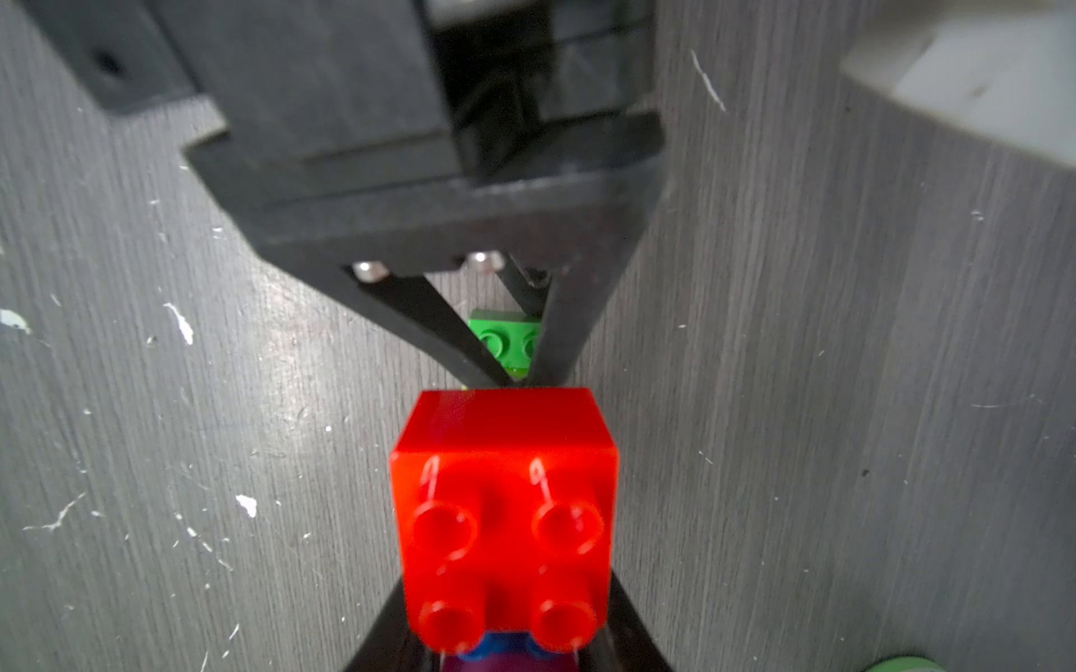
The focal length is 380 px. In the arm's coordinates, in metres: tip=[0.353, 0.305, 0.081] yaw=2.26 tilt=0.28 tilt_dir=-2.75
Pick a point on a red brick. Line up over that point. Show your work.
Red brick: at (504, 500)
Going straight down, the gripper lands at: (511, 431)
Error right in the picture ≈ -0.006 m
Error up in the picture ≈ 0.035 m (measured parallel to the ground, though from here the point appears below the landing spot)
Picture right, in the arm's axes = (cos(yaw), sin(yaw)) = (cos(2.26), sin(2.26)) = (-0.636, 0.772)
Picture up, in the arm's axes = (-sin(yaw), cos(yaw)) = (-0.772, -0.636)
Move = error right × picture right + error up × picture up = -0.006 × (-0.636, 0.772) + 0.035 × (-0.772, -0.636) = (-0.023, -0.027) m
New position = tip + move = (0.353, 0.305) + (-0.023, -0.027) = (0.330, 0.278) m
Distance to move = √((-0.023)² + (-0.027)²) = 0.035 m
Already lined up (within 0.02 m)? 0.035 ≥ 0.02, so no
